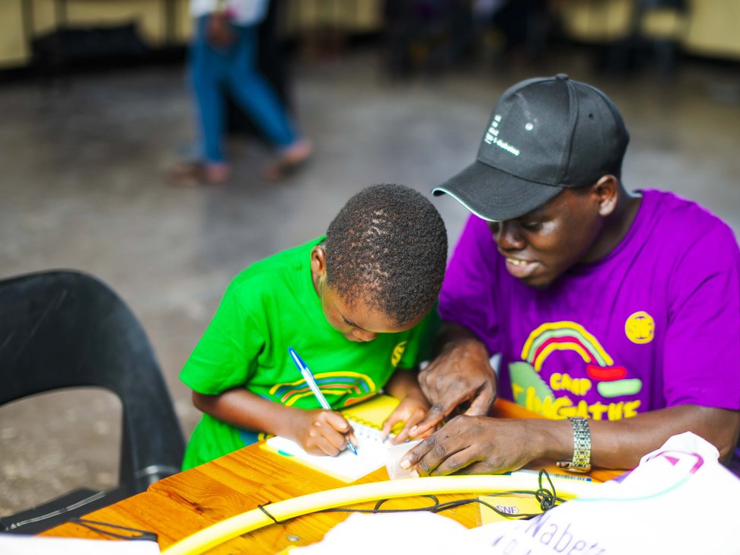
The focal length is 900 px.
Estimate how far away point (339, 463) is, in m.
1.446
